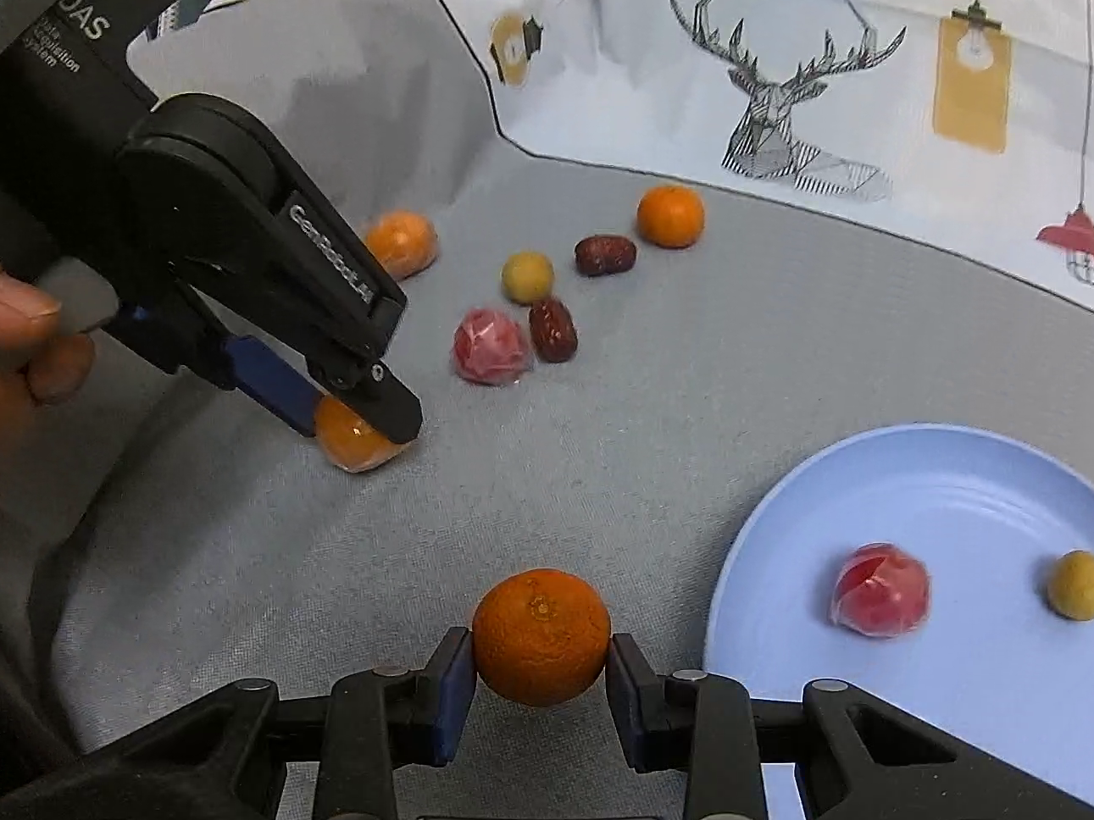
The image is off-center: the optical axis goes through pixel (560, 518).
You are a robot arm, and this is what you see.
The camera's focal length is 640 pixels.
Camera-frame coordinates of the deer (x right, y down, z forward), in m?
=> (0.199, -0.316, 0.378)
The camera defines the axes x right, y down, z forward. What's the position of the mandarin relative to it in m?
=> (0.000, 0.029, 0.131)
